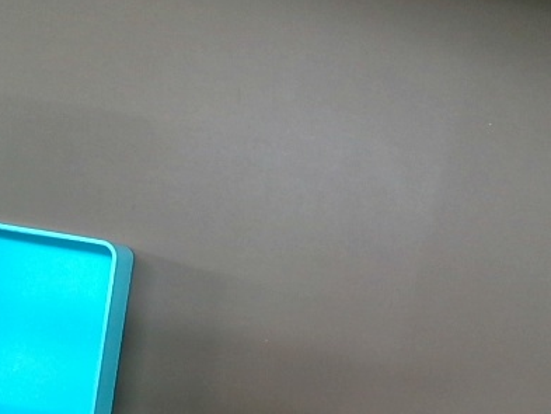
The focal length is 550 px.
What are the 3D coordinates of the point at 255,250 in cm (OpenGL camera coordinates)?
(-2.2, -4.8, -59.7)

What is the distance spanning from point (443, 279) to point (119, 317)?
35.2cm

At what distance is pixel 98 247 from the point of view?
0.591 m

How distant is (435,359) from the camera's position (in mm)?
593

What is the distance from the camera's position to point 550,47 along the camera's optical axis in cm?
61.1

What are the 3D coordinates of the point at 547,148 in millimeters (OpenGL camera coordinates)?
(297, 63, -606)

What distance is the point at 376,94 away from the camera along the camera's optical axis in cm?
60.6

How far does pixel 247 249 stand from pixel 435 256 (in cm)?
20.7

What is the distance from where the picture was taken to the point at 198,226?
0.597 m

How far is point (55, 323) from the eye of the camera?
0.588 meters

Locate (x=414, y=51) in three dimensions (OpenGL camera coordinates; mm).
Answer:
(149, 167, -609)

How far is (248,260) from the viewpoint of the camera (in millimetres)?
596

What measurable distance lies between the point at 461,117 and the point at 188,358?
15.75 inches

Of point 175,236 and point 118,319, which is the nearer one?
point 118,319

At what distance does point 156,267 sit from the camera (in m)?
0.594

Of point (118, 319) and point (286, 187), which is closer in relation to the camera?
point (118, 319)

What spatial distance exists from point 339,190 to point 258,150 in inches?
3.88

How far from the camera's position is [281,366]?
591mm

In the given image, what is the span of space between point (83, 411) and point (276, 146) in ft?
1.197

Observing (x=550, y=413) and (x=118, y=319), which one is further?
(x=550, y=413)

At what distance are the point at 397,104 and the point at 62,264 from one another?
407 millimetres
